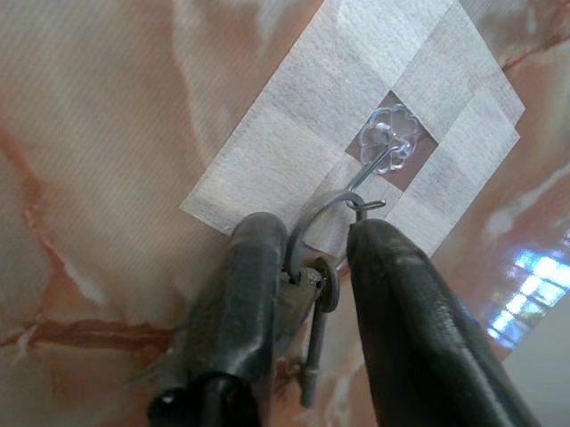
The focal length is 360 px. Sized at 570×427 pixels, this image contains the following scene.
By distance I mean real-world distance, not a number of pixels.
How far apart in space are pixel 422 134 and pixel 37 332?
132 millimetres

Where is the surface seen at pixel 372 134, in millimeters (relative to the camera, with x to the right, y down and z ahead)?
(29, -24, 116)

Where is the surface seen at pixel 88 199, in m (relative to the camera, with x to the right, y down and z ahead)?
(-0.047, -0.002, 0.087)

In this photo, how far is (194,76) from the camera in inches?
3.50

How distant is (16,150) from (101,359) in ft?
0.207

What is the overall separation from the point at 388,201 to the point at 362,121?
0.033 meters

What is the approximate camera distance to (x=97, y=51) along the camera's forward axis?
0.077 metres

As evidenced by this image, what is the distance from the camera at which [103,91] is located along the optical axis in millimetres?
81

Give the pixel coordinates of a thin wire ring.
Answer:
(313, 218)

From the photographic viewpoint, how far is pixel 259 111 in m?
0.098

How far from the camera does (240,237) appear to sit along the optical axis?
9.7 centimetres

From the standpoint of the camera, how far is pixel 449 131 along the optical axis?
0.131m

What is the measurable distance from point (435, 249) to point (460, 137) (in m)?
0.049

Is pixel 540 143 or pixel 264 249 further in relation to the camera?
pixel 540 143

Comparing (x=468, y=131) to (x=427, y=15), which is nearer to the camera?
(x=427, y=15)

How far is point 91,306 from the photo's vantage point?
9.8 cm

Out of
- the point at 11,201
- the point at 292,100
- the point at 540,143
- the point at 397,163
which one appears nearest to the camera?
the point at 11,201

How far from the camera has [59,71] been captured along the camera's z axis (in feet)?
0.246
